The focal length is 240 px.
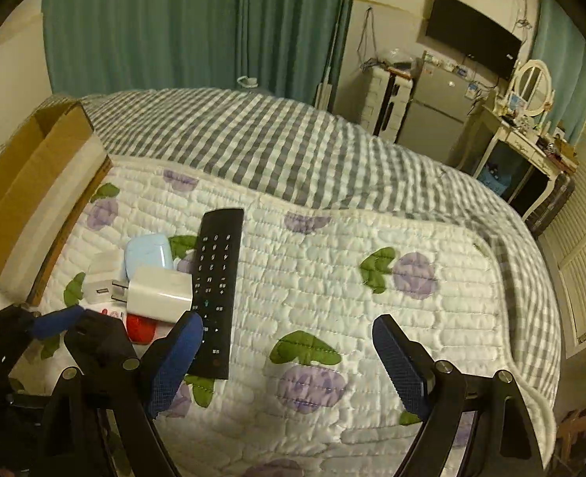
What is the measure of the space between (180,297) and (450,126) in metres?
1.75

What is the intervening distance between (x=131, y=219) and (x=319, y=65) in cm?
200.8

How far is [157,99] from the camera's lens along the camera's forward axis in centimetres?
35.3

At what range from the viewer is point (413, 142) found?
142.5 centimetres

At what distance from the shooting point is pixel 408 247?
0.21 metres

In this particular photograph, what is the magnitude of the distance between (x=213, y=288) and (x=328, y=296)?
93 millimetres

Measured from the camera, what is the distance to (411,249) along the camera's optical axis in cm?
20.5

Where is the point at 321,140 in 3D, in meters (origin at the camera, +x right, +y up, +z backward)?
(0.038, 0.129, -0.299)

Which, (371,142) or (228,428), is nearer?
(228,428)

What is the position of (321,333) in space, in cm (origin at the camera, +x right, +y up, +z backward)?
(2.2, -7.2, -17.5)

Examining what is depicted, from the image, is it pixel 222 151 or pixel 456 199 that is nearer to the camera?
pixel 222 151

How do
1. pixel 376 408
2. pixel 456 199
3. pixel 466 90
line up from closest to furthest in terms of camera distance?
pixel 376 408 → pixel 456 199 → pixel 466 90

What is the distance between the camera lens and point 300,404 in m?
0.14

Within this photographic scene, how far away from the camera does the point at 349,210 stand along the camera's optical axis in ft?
0.77

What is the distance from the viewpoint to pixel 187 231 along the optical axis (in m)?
0.22

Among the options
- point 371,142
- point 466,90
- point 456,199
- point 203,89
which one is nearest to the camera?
point 456,199

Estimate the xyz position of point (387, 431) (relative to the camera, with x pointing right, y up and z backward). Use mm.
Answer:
(61, -121, -109)

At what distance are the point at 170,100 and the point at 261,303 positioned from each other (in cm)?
39.5

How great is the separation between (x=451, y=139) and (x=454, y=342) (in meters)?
1.68

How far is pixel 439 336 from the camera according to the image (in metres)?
0.16

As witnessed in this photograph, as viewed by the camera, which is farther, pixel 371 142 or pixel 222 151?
pixel 371 142

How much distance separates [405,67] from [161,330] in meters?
1.67

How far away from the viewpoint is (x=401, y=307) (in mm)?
178
